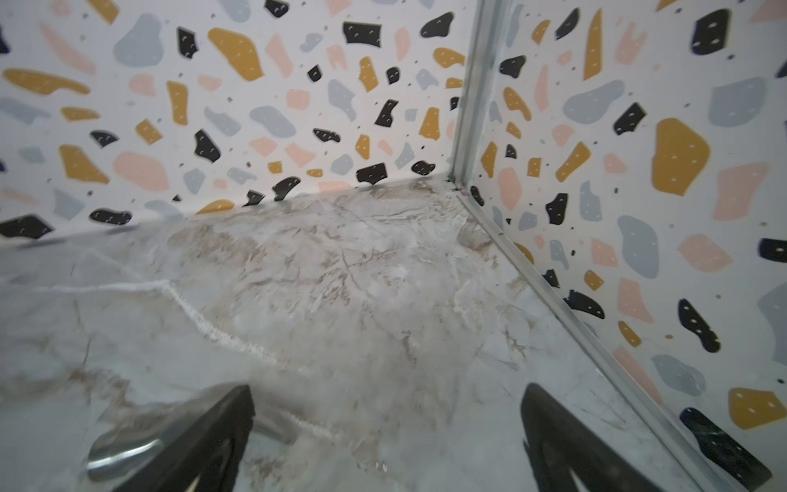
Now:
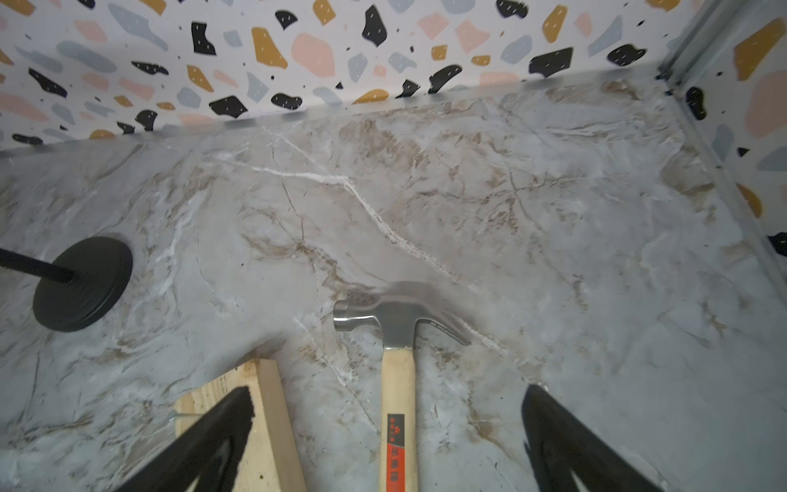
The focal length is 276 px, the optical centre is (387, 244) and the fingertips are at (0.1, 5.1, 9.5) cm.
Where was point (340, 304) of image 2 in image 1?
[105, 438]
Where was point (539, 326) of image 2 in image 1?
[373, 395]
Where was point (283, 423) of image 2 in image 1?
out of view
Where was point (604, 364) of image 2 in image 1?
[439, 416]
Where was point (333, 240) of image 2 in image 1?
[131, 354]
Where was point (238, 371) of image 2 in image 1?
out of view
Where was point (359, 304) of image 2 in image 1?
[139, 430]
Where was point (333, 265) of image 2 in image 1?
[122, 387]
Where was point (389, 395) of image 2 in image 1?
out of view
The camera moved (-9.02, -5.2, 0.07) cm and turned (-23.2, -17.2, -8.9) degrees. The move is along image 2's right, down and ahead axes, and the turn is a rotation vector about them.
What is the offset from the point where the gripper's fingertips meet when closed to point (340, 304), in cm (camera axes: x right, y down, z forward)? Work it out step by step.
In image 1: (105, 438)
Lens distortion: small
Without the rotation = (105, 438) rotated by (23.2, 17.2, 8.9) degrees = (249, 256)
Shift in x = 249 - 340 = -91 px
Pixels from centre = 249 - 387 = -138 px
Depth = (focal length · move right - pixels from centre · move ahead) / shift = (276 · (-9.02) - (-138) · 0.07) / (-91) = (-2489.52 - (-9.66)) / (-91) = -2479.86 / (-91) = 27.3 cm
Right of the camera ≈ -4.6 cm
Down from the camera ≈ 5.6 cm
Offset = (right, down, depth) - fingertips = (-4.6, 5.6, 27.3) - (0.1, 5.1, 9.5) = (-4.7, 0.5, 17.8) cm
Between the fingers? no
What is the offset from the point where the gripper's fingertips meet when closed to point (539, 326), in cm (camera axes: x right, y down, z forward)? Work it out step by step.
In image 1: (373, 395)
Lens distortion: small
Without the rotation = (373, 395) rotated by (23.2, 17.2, 8.9) degrees = (442, 274)
Shift in x = 442 - 539 = -97 px
Pixels from centre = 442 - 387 = 55 px
Depth = (focal length · move right - pixels from centre · move ahead) / shift = (276 · (-9.02) - 55 · 0.07) / (-97) = (-2489.52 - 3.85) / (-97) = -2493.37 / (-97) = 25.7 cm
Right of the camera ≈ 14.1 cm
Down from the camera ≈ 7.2 cm
Offset = (right, down, depth) - fingertips = (14.1, 7.2, 25.7) - (0.1, 5.1, 9.5) = (14.0, 2.1, 16.2) cm
Between the fingers? no
